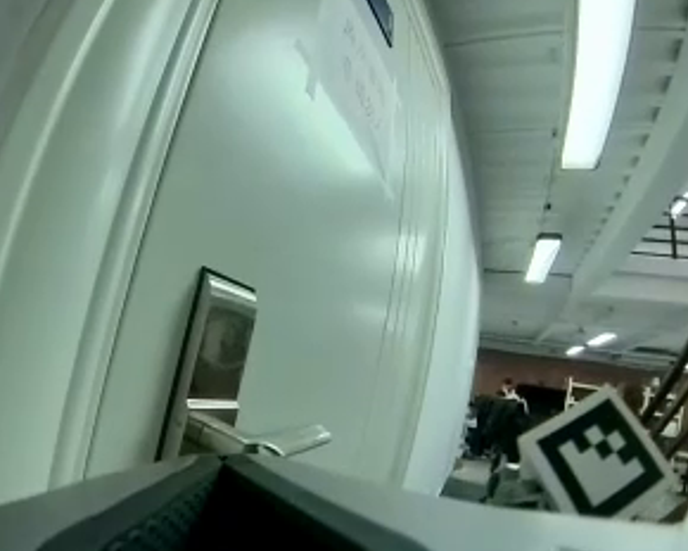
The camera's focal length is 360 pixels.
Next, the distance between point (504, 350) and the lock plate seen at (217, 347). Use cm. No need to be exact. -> around 612 cm
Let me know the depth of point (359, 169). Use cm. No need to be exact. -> around 53 cm
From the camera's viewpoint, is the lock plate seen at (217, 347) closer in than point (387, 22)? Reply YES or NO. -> YES
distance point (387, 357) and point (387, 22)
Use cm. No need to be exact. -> around 66 cm
